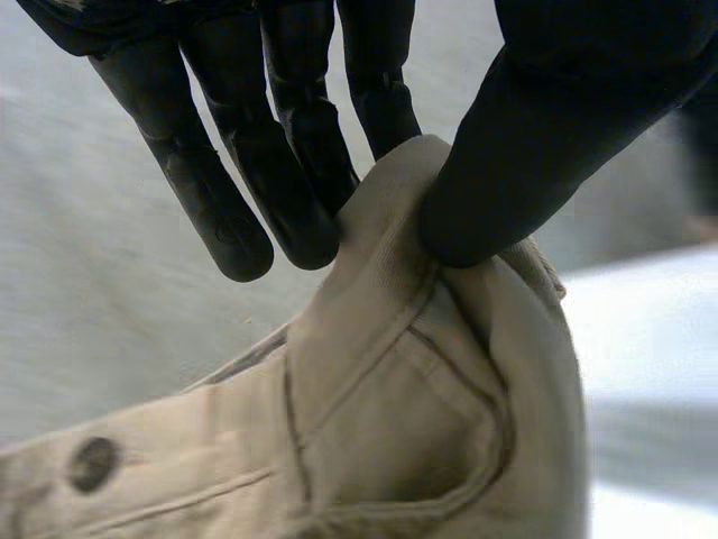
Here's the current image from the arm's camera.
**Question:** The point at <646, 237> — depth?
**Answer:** about 88.6 centimeters

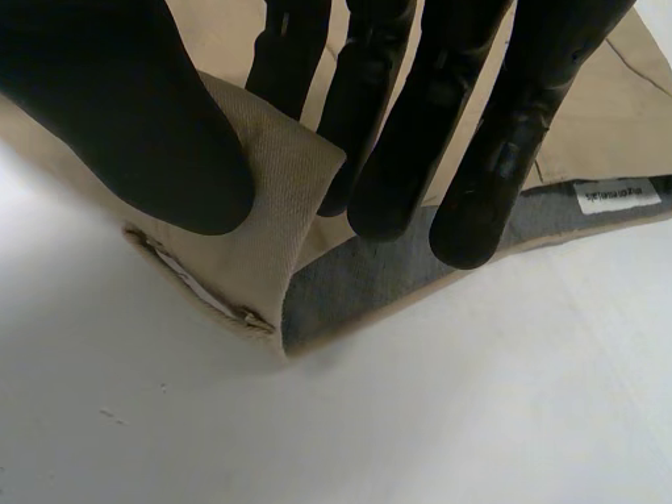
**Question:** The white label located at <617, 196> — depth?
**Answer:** about 29.7 centimeters

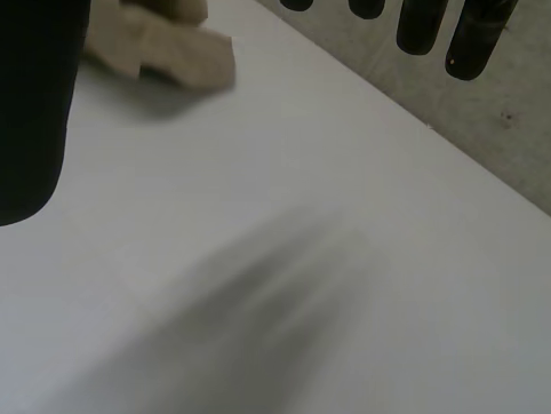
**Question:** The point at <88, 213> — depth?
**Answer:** about 30.0 centimeters

